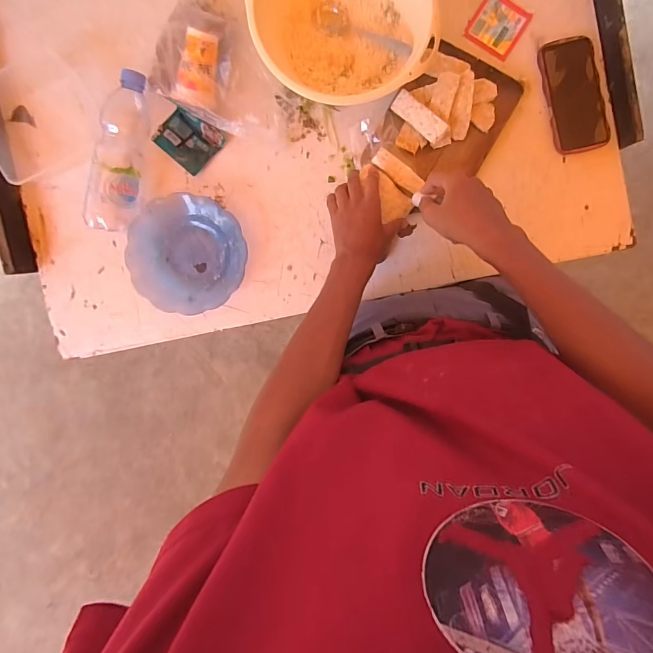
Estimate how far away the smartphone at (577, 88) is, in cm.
60.8
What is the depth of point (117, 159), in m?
0.580
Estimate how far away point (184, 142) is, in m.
0.619
